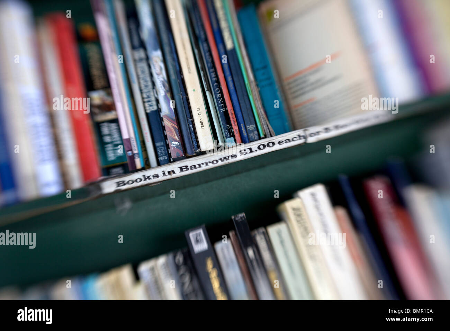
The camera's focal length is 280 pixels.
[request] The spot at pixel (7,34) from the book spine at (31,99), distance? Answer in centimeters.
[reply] 7.9cm.
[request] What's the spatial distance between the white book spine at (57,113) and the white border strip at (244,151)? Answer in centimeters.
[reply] 23.2cm.
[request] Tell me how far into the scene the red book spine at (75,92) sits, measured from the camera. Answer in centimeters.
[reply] 35.2cm.
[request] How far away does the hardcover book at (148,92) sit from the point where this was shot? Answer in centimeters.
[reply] 37.3cm.
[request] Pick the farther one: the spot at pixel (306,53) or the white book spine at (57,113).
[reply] The spot at pixel (306,53).
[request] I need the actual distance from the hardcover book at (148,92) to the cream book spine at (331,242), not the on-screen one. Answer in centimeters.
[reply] 31.1cm.
